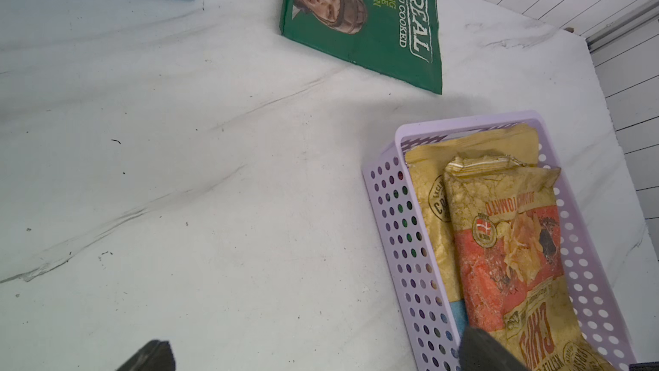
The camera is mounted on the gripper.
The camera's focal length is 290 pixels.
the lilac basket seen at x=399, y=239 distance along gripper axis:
18.6 centimetres.
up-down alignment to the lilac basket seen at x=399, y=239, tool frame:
9.9 centimetres down.
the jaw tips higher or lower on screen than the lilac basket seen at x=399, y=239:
Lower.
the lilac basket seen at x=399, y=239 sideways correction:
11.0 centimetres to the right.
